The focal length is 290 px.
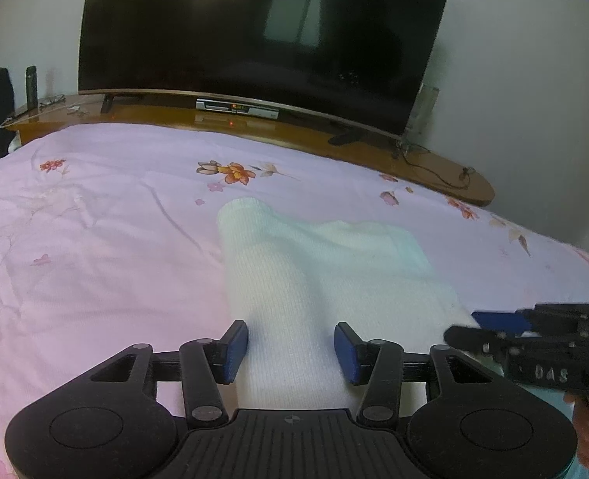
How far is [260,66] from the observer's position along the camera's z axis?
756mm

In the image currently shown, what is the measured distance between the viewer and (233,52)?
73.0cm

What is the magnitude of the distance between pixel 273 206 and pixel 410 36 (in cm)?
76.3

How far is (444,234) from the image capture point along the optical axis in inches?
13.47

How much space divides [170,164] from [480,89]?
3.947 feet

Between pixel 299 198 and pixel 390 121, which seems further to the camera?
pixel 390 121

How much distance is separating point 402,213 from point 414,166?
0.570 metres

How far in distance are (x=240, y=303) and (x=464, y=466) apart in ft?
0.415

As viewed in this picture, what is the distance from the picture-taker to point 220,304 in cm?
17.5

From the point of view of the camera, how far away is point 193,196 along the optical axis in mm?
268

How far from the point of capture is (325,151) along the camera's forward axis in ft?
2.430

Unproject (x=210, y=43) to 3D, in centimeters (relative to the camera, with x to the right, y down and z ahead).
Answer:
(-24.7, -59.6, 71.0)

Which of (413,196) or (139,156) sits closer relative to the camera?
(139,156)

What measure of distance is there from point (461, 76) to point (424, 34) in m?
0.372

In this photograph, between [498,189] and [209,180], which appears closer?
[209,180]

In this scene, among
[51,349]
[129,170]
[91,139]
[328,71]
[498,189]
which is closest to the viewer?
[51,349]

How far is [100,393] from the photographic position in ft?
0.182

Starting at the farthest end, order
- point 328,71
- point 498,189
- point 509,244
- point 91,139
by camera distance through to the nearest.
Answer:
point 498,189
point 328,71
point 509,244
point 91,139

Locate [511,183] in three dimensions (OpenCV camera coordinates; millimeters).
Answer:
(1038, -290, 1101)

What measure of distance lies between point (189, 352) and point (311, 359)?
2.27 inches

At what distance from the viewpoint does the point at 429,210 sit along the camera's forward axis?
391 mm

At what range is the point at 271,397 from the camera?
0.111m

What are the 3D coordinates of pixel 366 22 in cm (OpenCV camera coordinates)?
(20.6, -62.8, 64.9)
